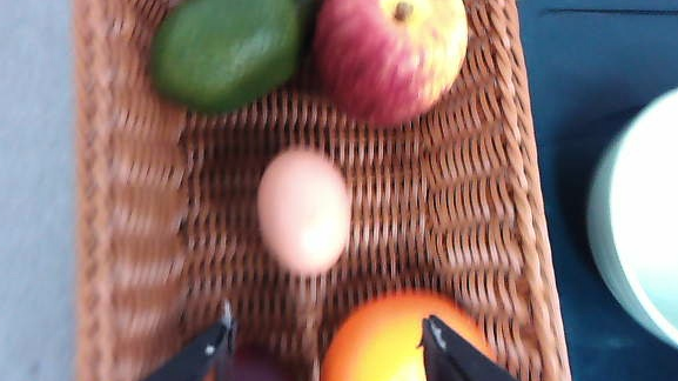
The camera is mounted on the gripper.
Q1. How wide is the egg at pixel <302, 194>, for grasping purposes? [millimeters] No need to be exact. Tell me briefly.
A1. Around 44 mm across.

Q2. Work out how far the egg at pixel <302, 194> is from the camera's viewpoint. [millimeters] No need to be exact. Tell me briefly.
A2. Looks like 242 mm.

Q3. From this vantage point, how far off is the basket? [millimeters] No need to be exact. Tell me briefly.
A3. Somewhere near 275 mm.

